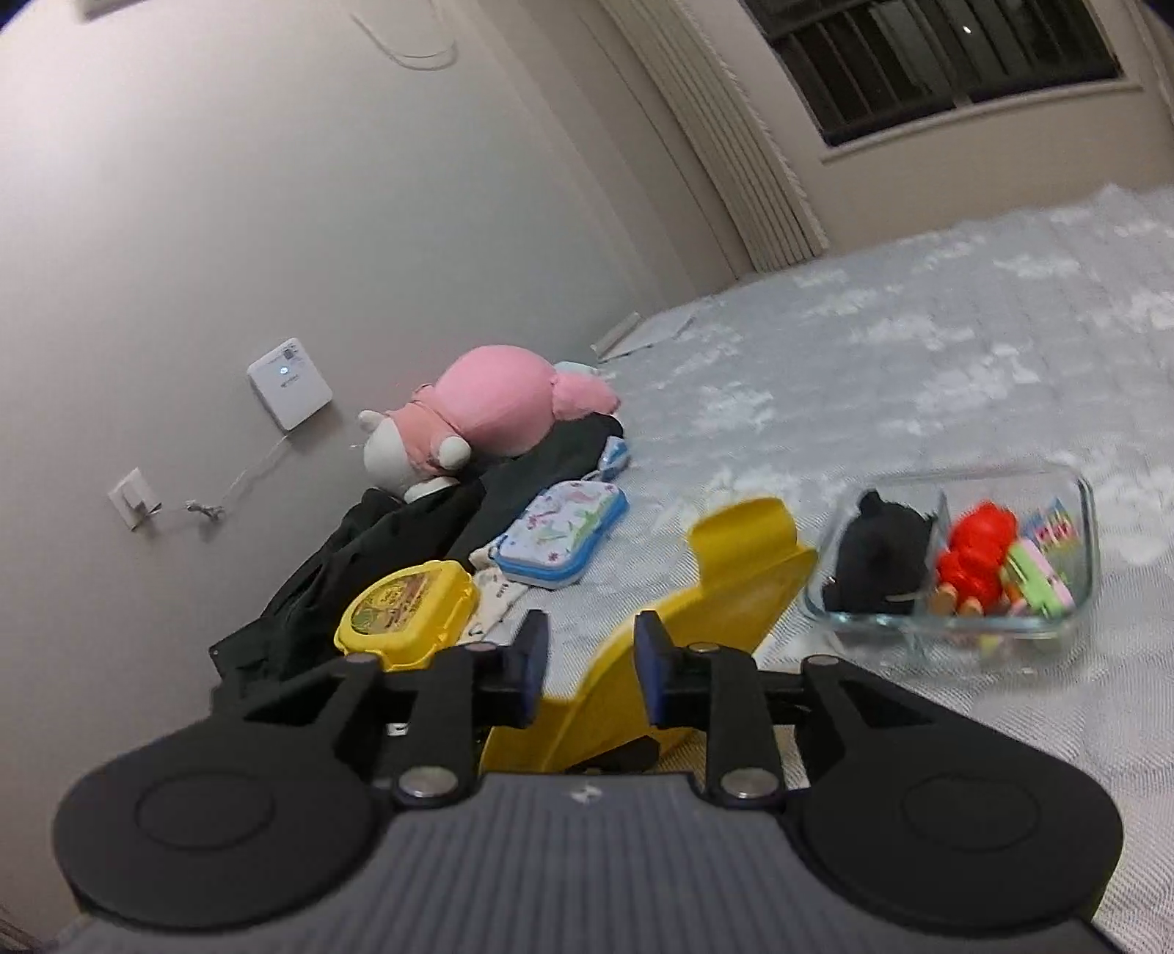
the blue-rimmed pouch broader than 0.3 meters
(yes/no) No.
How distant is the red toy at 980,558 from the yellow box at 404,606? 0.550 meters.
Which has more distance from the camera: the pink plush or the black toy at 877,562? The pink plush.
